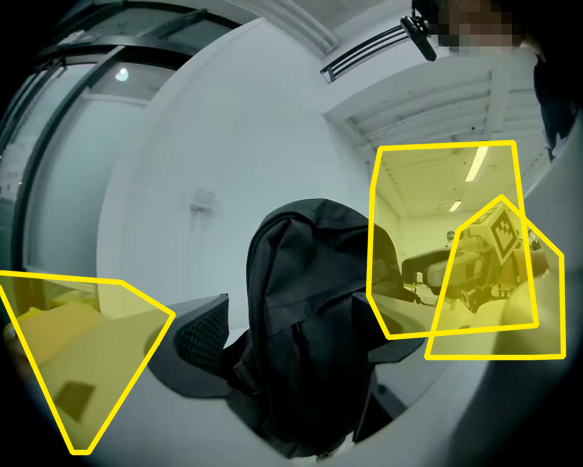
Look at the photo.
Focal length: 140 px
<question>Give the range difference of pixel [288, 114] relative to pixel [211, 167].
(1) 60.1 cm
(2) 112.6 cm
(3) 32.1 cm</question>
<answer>(3) 32.1 cm</answer>
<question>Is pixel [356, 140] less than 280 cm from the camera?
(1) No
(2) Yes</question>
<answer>(2) Yes</answer>
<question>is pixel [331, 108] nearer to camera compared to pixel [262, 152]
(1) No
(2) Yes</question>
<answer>(1) No</answer>
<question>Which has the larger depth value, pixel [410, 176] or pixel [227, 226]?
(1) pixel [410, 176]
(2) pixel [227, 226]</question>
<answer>(1) pixel [410, 176]</answer>
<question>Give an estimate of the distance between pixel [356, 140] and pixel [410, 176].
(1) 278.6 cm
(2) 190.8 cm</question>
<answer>(2) 190.8 cm</answer>
